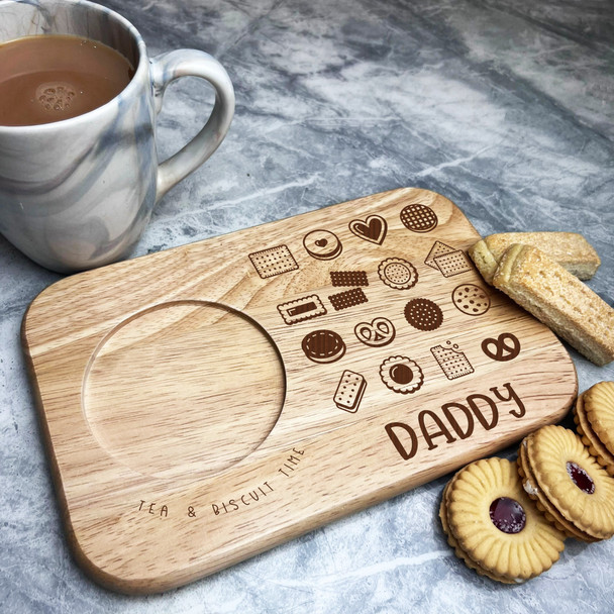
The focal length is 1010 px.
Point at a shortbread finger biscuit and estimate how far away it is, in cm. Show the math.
Pixel: (544, 241)
Endpoints: (469, 249), (598, 256)
Apparent span = √((598 − 469)² + (256 − 249)²) = 129 px
Physical span ≈ 7.2 cm
Distance = focal length × physical span / apparent span = 1010 × 7.2 / 129 = 56.4 cm
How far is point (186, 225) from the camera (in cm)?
59.2
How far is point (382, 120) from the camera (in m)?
0.675
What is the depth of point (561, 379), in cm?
51.3
